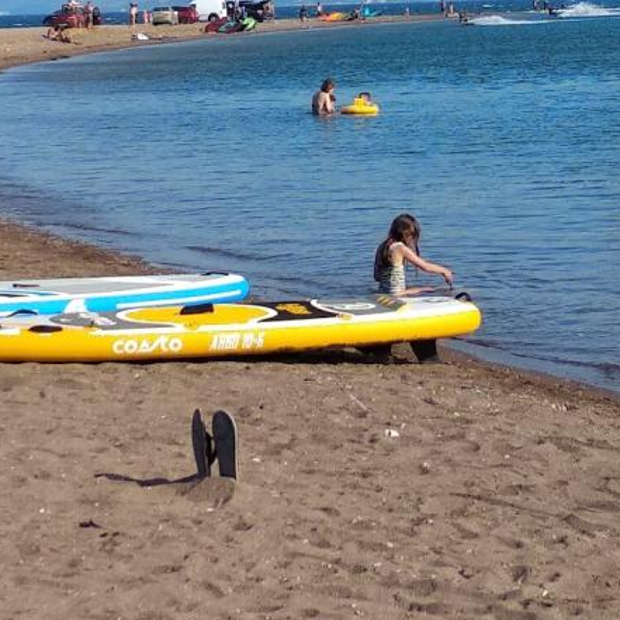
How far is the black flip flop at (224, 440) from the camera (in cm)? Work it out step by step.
Opposite edges: (222, 409), (229, 478)
Actual span ≈ 29.6 cm
Span in pixels = √((229 − 222)² + (478 − 409)²) = 69 px
Focal length ≈ 1830 px
Distance from the camera = focal length × actual span / span in pixels = 1830 × 29.6 / 69 = 785.0 cm
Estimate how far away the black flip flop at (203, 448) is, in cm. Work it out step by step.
Opposite edges: (201, 410), (199, 478)
Actual span ≈ 29.4 cm
Span in pixels = √((201 − 199)² + (478 − 410)²) = 68 px
Distance from the camera = focal length × actual span / span in pixels = 1830 × 29.4 / 68 = 791.2 cm
